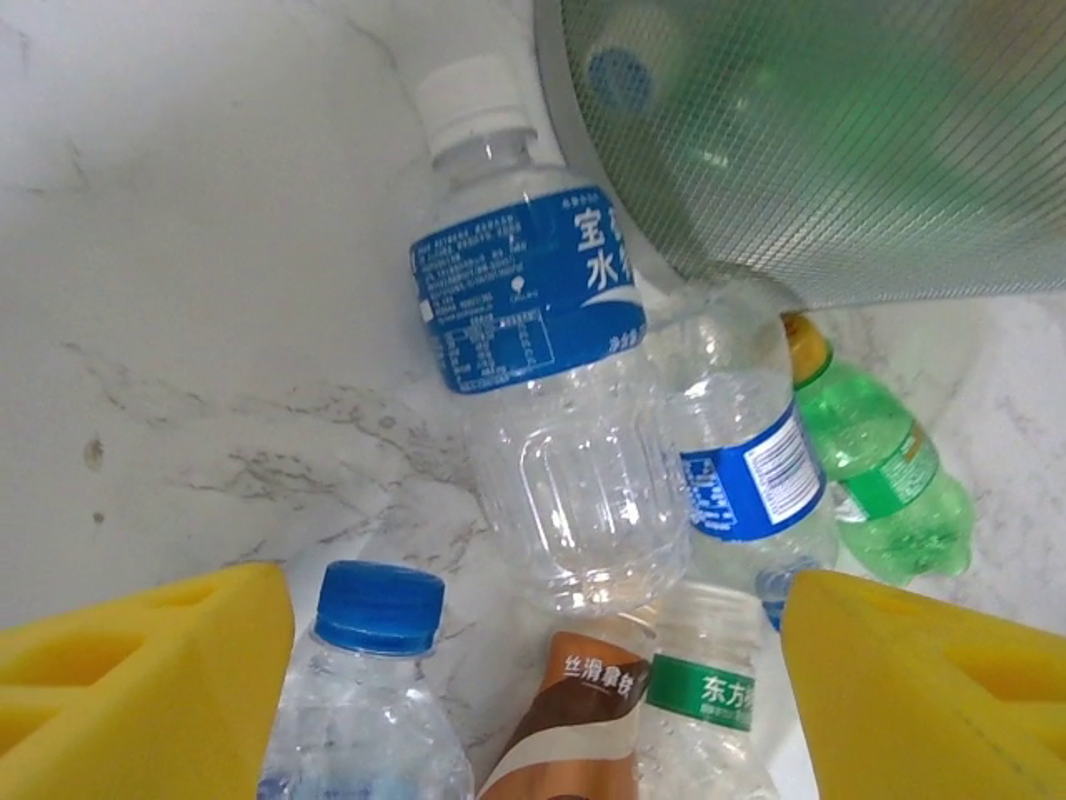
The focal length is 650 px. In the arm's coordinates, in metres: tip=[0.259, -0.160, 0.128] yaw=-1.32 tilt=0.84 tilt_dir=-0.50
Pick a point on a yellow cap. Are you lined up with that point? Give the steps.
Yellow cap: pixel (808, 345)
Going straight down, the gripper lands at: (294, 516)
Offset right in the picture ~ 0.191 m
Offset up in the picture ~ 0.063 m
Picture right, in the arm's axes = (cos(yaw), sin(yaw)) = (cos(-1.32), sin(-1.32)) = (0.248, -0.969)
Picture up, in the arm's axes = (-sin(yaw), cos(yaw)) = (0.969, 0.248)
Move = offset right * picture right + offset up * picture up = 0.191 * (0.248, -0.969) + 0.063 * (0.969, 0.248) = (0.108, -0.169) m
Goal = tip + move = (0.259, -0.160) + (0.108, -0.169) = (0.367, -0.329) m
Distance to move = sqrt(0.108**2 + (-0.169)**2) = 0.201 m
Lined up (within 0.02 m)? 0.201 >= 0.02, so no
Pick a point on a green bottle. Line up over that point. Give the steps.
Green bottle: pixel (905, 515)
Going straight down, the gripper lands at: (294, 516)
Offset right in the picture ~ 0.254 m
Offset up in the picture ~ -0.009 m
Picture right, in the arm's axes = (cos(yaw), sin(yaw)) = (cos(-1.32), sin(-1.32)) = (0.248, -0.969)
Picture up, in the arm's axes = (-sin(yaw), cos(yaw)) = (0.969, 0.248)
Move = offset right * picture right + offset up * picture up = 0.254 * (0.248, -0.969) + (-0.009) * (0.969, 0.248) = (0.054, -0.248) m
Goal = tip + move = (0.259, -0.160) + (0.054, -0.248) = (0.313, -0.408) m
Distance to move = sqrt(0.054**2 + (-0.248)**2) = 0.254 m
Already lined up (within 0.02 m)? 0.254 >= 0.02, so no
